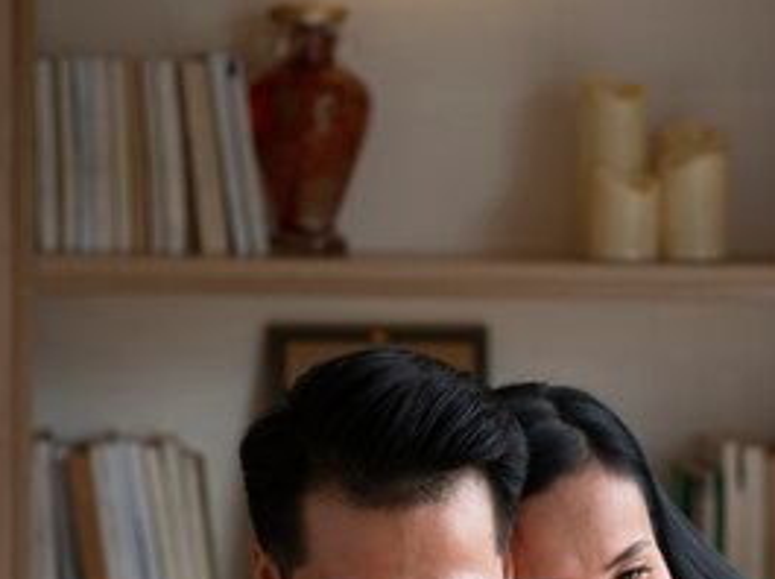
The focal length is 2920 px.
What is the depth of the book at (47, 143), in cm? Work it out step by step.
Edge pixels: (44, 57), (48, 252)
Actual size: about 28.3 cm
Apparent size = sqrt((48 - 44)^2 + (252 - 57)^2) = 195 px
Distance = focal length * actual size / apparent size = 2920 * 28.3 / 195 = 423.8 cm
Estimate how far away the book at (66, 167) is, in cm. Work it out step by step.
Edge pixels: (62, 56), (70, 253)
Actual size: about 28.5 cm
Apparent size = sqrt((70 - 62)^2 + (253 - 56)^2) = 197 px
Distance = focal length * actual size / apparent size = 2920 * 28.5 / 197 = 422.4 cm
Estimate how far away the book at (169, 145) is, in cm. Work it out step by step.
Edge pixels: (159, 58), (171, 255)
Actual size: about 28.7 cm
Apparent size = sqrt((171 - 159)^2 + (255 - 58)^2) = 197 px
Distance = focal length * actual size / apparent size = 2920 * 28.7 / 197 = 425.4 cm
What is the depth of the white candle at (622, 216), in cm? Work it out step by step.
Edge pixels: (609, 169), (609, 263)
Actual size: about 14.0 cm
Apparent size = 263 - 169 = 94 px
Distance = focal length * actual size / apparent size = 2920 * 14.0 / 94 = 434.9 cm
